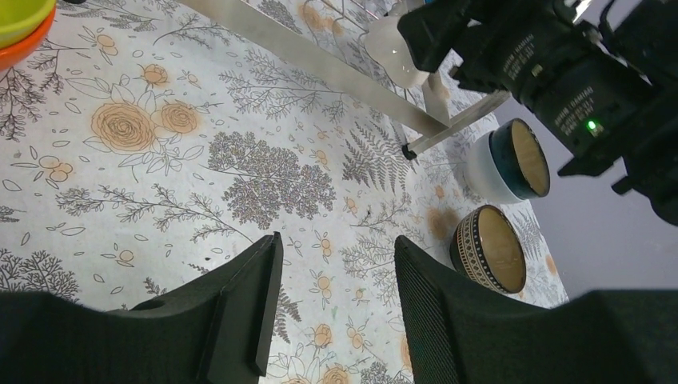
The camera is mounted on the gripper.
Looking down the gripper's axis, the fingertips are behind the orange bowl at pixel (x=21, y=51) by 0.086 m.
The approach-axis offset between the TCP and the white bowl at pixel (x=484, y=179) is 0.265 m.
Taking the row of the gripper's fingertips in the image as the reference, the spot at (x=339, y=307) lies below it.
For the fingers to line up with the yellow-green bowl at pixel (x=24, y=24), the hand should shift 0.148 m to the left.
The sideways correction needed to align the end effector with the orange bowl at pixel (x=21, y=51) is 0.160 m to the left.
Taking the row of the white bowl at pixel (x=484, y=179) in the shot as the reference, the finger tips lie below it.
